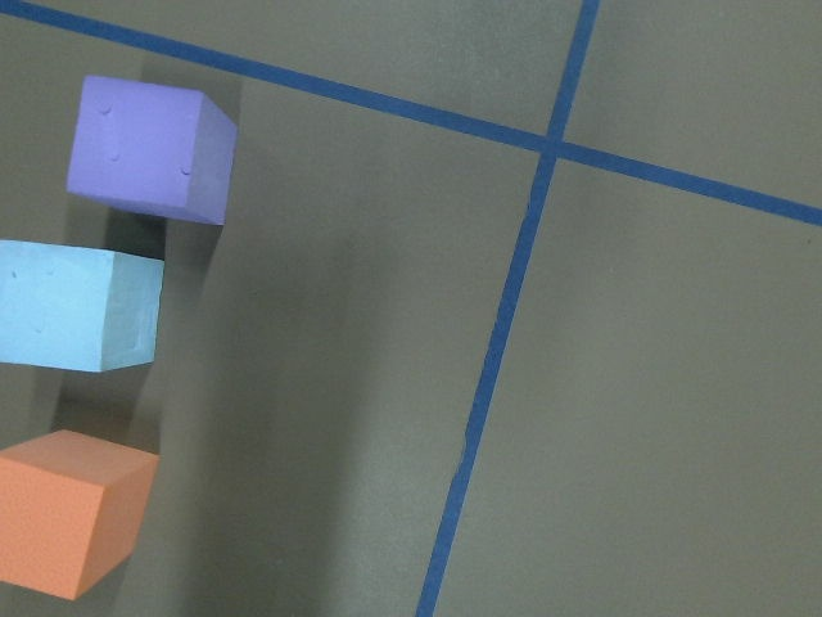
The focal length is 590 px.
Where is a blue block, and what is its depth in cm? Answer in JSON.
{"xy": [78, 307], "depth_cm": 29.0}
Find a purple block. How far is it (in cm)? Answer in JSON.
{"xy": [152, 153], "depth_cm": 29.5}
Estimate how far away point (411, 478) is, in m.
0.354
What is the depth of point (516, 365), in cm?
35.4
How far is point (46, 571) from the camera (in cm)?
28.9
